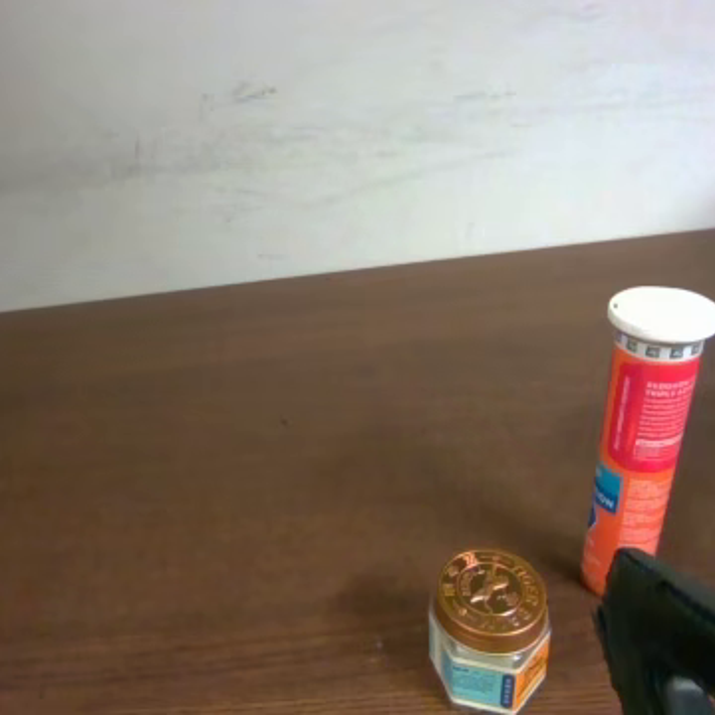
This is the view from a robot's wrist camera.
**Question:** To get the orange tube closer to the gripper, should someone slide it right or left in the camera image?
**Answer:** Left.

**Question:** If someone said the camera shows the orange tube on the gripper's left, would you disagree or agree?
**Answer:** Disagree.

